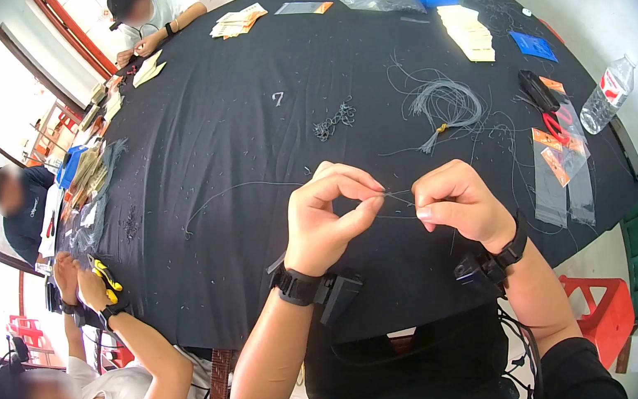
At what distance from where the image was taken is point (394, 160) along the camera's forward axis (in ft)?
1.203

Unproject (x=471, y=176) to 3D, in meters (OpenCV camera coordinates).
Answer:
(0.143, -0.020, 0.206)

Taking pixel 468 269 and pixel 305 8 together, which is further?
pixel 305 8

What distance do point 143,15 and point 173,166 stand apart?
909 millimetres

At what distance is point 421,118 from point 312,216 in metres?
0.269

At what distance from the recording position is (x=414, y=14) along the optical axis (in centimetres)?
48.3

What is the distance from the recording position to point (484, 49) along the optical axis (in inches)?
15.42

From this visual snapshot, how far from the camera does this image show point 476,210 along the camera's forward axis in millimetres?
190

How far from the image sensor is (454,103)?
375 mm

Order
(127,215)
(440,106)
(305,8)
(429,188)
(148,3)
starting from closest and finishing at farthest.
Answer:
(429,188), (440,106), (127,215), (305,8), (148,3)

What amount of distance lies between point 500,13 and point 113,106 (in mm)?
1379

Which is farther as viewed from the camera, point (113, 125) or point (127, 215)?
point (113, 125)

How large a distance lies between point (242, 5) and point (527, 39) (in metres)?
0.984

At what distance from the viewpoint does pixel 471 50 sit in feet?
1.316

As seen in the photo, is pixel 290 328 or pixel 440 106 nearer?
pixel 290 328

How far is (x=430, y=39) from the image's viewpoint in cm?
44.7

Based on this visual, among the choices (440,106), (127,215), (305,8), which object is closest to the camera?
(440,106)

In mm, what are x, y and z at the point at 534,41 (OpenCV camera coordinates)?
(601, -424, 391)

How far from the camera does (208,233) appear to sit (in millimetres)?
390

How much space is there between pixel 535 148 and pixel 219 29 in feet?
3.006

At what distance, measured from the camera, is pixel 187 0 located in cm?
76.0

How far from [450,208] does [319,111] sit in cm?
30.5

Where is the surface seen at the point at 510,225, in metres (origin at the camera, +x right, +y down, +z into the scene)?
(0.203, 0.030, 0.210)
